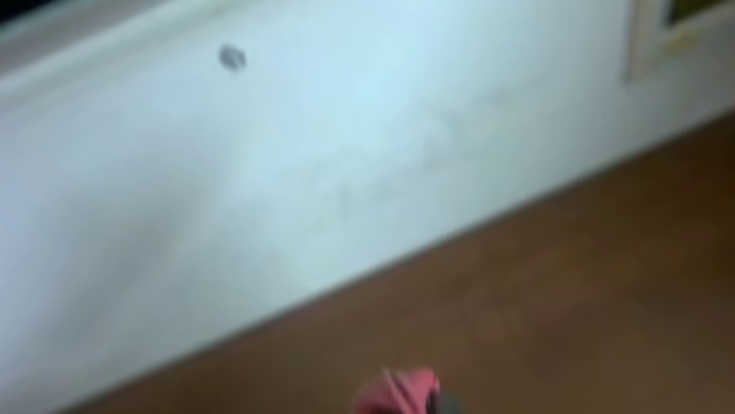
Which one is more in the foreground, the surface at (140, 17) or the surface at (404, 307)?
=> The surface at (140, 17)
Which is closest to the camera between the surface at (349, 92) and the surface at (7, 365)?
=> The surface at (349, 92)
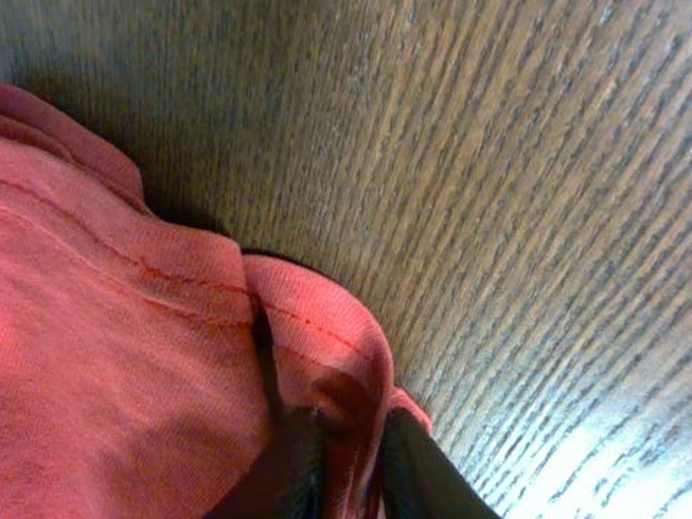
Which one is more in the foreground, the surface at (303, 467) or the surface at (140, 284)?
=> The surface at (303, 467)
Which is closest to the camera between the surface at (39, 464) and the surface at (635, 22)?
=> The surface at (635, 22)
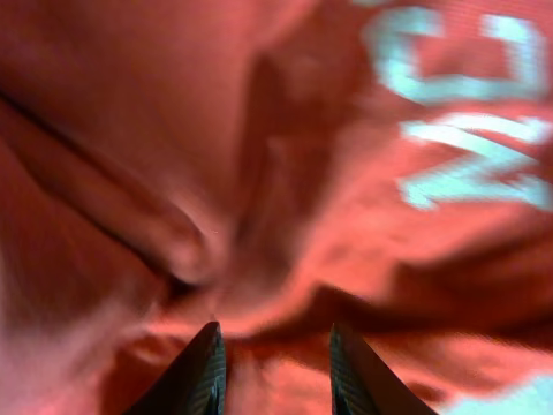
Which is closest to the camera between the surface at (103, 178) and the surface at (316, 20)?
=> The surface at (316, 20)
